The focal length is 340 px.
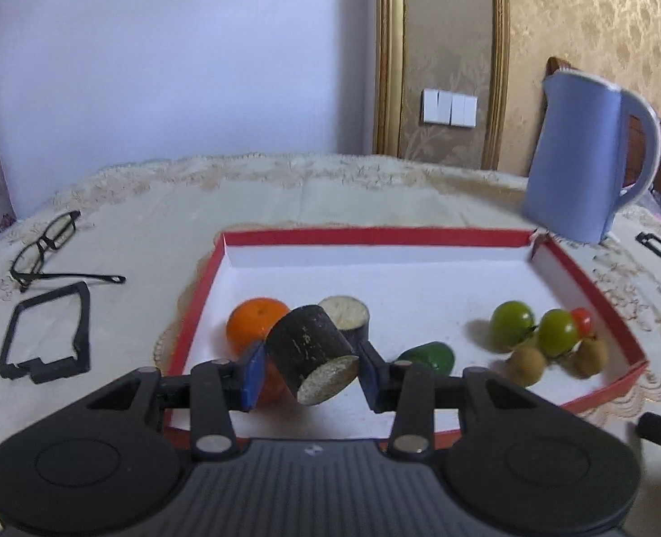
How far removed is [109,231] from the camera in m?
0.351

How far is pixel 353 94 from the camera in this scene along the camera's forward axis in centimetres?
82.8

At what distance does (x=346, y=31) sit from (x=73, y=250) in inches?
32.02

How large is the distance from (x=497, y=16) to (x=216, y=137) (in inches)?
34.37

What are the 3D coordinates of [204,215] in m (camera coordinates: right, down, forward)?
(-0.151, -0.064, 0.383)

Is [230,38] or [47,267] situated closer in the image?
[47,267]

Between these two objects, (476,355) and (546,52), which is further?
(546,52)

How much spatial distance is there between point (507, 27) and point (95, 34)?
115.6 centimetres

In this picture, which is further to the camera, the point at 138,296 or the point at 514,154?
the point at 514,154

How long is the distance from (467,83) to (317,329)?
2.994 ft

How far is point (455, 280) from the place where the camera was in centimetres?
28.0

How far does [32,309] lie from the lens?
0.721ft

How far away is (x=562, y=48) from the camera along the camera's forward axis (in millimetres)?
764

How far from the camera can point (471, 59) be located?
2.401 ft

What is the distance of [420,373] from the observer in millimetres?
95

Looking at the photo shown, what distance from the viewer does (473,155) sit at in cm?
88.4

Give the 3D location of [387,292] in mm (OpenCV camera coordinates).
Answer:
(45, 19, 264)
